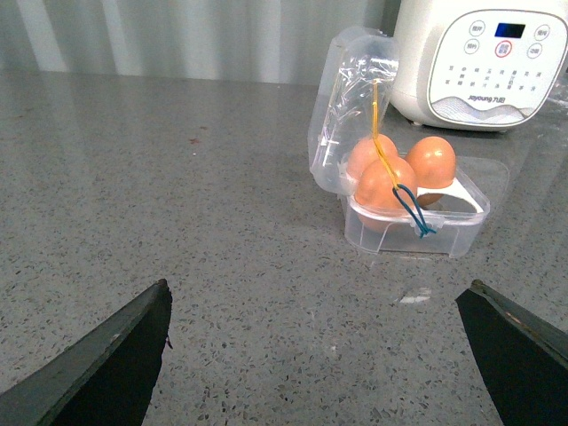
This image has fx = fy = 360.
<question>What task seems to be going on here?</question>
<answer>It looks like the gripper may be about to handle the clear container or the round orange items in it, though no grasp has started yet.</answer>
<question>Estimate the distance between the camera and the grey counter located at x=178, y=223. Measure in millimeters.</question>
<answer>279</answer>
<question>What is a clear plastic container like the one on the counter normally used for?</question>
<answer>It is normally used for holding or storing things such as food.</answer>
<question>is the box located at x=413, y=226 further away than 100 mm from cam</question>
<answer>yes</answer>
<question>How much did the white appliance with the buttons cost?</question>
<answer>The photo doesn't show what the appliance cost, so I can't tell.</answer>
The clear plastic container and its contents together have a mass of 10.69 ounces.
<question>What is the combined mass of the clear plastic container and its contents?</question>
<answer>The container and its contents have a combined mass of 10.69 ounces.</answer>
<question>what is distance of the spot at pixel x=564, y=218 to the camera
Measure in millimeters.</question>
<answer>313</answer>
